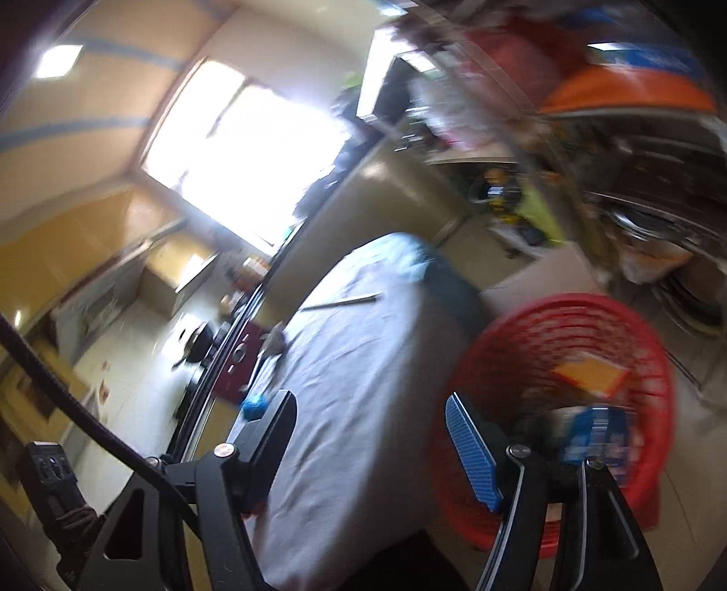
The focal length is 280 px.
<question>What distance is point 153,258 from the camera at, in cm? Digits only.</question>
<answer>150.7</answer>
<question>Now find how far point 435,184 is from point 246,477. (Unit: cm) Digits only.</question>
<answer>170.7</answer>
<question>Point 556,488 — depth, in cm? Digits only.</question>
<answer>6.3</answer>
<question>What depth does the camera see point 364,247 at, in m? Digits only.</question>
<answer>0.725</answer>
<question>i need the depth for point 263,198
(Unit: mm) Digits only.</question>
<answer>2090</answer>
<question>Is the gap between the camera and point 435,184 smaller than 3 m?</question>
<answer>Yes</answer>
